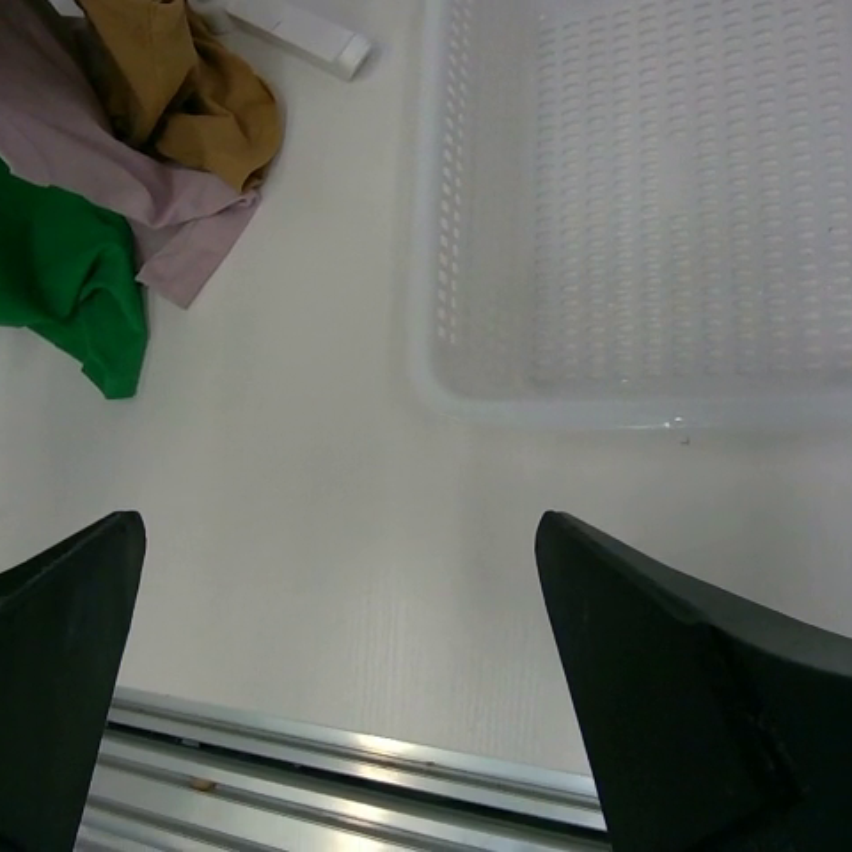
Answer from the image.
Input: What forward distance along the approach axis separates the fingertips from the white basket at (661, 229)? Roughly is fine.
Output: 28 cm
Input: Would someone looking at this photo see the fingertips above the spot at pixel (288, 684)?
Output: yes
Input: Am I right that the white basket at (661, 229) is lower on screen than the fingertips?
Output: no
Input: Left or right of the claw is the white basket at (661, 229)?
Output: right
